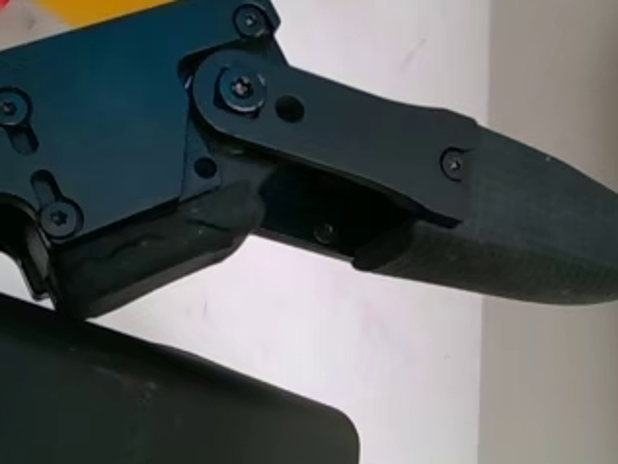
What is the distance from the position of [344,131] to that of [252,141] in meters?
0.012

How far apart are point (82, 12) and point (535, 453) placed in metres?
0.524

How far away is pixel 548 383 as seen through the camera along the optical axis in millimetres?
638

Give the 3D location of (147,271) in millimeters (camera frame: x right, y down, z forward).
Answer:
(-18, 5, 87)

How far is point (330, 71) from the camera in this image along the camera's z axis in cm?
48.3

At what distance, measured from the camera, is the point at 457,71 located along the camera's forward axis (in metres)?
0.738

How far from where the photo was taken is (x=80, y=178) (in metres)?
0.082

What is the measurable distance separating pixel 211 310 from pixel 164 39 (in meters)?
0.253

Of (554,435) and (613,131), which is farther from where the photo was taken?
(613,131)

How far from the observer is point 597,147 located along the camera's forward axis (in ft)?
2.424

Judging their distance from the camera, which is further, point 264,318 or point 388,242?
point 264,318

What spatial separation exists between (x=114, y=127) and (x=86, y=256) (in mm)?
15

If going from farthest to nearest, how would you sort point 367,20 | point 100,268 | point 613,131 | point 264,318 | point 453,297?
1. point 613,131
2. point 453,297
3. point 367,20
4. point 264,318
5. point 100,268

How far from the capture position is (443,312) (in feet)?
2.007

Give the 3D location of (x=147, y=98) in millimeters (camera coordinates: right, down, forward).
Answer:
(-19, -15, 88)

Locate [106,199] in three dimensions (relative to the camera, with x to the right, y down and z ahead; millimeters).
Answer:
(-22, -3, 83)

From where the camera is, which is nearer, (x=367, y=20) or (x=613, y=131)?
(x=367, y=20)

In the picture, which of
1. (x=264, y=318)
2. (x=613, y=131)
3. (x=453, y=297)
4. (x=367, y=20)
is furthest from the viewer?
(x=613, y=131)

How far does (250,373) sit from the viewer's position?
0.357m

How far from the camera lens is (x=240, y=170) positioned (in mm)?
91

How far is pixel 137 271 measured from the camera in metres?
0.086

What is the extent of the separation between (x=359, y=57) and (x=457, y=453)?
12.09 inches
